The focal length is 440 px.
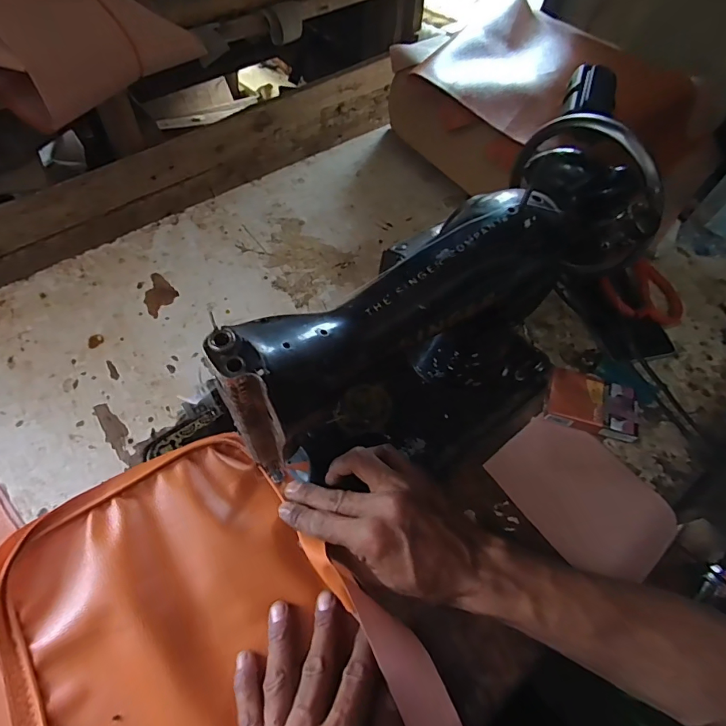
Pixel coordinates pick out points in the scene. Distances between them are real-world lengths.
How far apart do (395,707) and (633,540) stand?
9.48 inches

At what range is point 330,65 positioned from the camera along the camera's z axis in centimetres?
93.8

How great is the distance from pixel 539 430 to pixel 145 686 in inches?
14.89

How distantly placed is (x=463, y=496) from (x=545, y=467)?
0.285 feet

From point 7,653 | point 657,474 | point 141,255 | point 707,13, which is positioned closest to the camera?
point 7,653

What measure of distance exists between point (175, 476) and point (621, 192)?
41.2 cm

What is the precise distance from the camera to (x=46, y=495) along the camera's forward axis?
14.56 inches

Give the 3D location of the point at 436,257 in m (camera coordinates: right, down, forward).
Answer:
(0.049, -0.070, 0.295)

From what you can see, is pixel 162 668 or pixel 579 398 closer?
pixel 162 668

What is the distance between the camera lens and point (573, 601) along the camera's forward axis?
1.010ft

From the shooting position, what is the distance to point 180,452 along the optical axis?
0.388m

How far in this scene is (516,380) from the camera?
1.504 ft

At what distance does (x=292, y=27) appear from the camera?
1.886 ft

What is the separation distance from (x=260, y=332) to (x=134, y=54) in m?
0.407

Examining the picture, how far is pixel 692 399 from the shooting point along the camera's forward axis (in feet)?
1.502

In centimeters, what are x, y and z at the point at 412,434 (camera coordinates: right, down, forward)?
(4.7, 6.7, 42.2)

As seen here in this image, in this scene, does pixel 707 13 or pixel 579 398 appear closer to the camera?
pixel 579 398

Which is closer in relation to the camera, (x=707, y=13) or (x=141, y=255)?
(x=141, y=255)

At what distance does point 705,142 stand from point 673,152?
1.48 inches

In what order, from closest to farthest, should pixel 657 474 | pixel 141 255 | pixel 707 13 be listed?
pixel 657 474 → pixel 141 255 → pixel 707 13

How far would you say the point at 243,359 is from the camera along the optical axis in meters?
0.232

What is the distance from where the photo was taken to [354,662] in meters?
0.300

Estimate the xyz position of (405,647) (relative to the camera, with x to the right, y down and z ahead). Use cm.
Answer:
(2.9, 19.6, 30.5)
